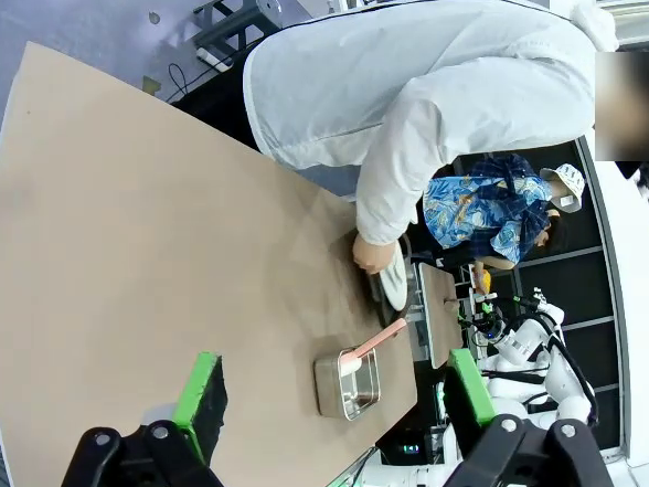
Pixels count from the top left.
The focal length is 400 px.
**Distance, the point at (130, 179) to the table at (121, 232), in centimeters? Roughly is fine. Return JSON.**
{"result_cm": 6}

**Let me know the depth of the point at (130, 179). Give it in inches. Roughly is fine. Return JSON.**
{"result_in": 16}

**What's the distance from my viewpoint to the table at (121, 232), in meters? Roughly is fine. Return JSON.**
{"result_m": 0.38}

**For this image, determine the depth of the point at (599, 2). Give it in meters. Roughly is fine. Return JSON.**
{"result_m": 3.25}

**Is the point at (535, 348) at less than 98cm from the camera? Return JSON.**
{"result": false}

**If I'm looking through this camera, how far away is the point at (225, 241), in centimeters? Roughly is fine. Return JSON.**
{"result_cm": 54}

